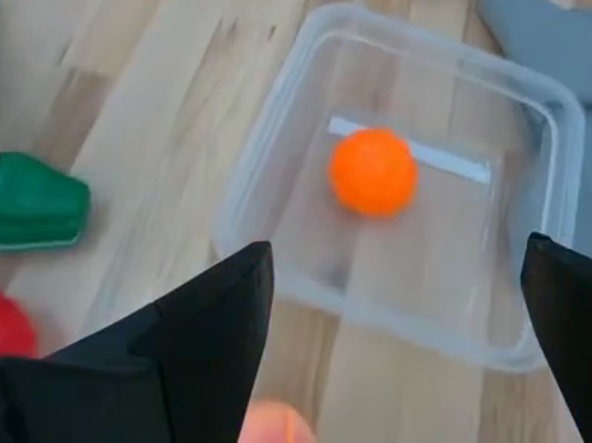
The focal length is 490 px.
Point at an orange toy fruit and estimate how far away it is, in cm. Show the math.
Position in the image: (372, 163)
Edge pixels: (372, 129), (372, 216)
Apparent size = 216 - 129 = 87 px
Real size ≈ 5.0 cm
Depth = focal length × real size / apparent size = 490 × 5.0 / 87 = 28.2 cm
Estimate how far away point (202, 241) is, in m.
0.283
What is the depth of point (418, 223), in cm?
31.0
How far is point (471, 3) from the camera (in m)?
0.399
